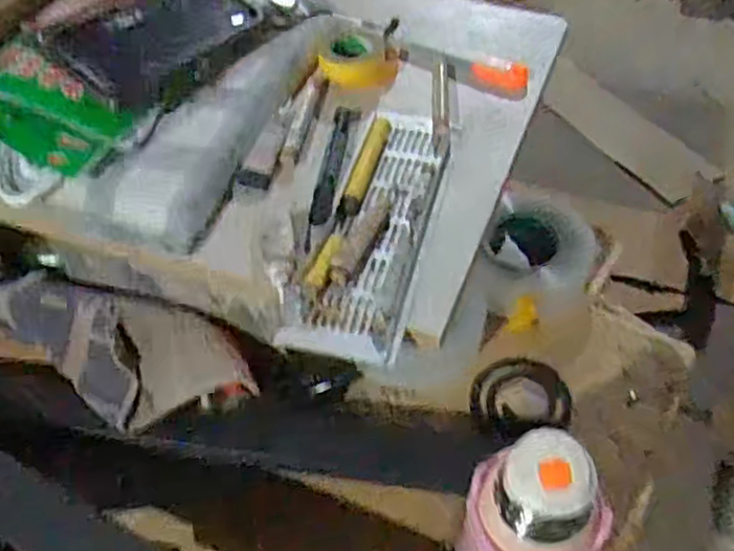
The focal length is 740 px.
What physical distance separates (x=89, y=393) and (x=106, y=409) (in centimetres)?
2.4

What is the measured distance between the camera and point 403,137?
0.603 meters

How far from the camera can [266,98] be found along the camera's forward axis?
61.4cm

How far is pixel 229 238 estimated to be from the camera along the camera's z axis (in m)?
0.539

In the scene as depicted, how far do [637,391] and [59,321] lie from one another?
520mm

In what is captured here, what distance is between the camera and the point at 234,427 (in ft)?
2.029

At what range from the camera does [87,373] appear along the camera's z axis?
0.645m

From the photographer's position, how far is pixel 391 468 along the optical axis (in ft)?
2.005

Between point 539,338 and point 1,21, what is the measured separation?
1.807 feet

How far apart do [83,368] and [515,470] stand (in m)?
0.392

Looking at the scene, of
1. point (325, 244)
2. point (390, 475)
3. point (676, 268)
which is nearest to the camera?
point (325, 244)

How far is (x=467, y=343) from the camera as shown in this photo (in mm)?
711

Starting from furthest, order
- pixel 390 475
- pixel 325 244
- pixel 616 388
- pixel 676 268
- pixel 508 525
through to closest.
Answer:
pixel 676 268 > pixel 616 388 > pixel 390 475 > pixel 325 244 > pixel 508 525

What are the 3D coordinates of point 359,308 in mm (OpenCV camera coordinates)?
(-5, 22, 490)

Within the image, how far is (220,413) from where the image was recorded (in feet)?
2.024

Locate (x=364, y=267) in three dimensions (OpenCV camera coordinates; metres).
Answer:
(-0.001, -0.005, 0.513)

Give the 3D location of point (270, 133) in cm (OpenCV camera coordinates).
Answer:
(-7.7, -11.4, 59.9)

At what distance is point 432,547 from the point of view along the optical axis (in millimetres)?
577

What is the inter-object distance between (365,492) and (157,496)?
16.9 centimetres

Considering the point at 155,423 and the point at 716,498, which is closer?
the point at 155,423

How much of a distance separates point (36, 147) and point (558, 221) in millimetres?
488

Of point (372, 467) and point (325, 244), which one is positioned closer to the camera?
point (325, 244)
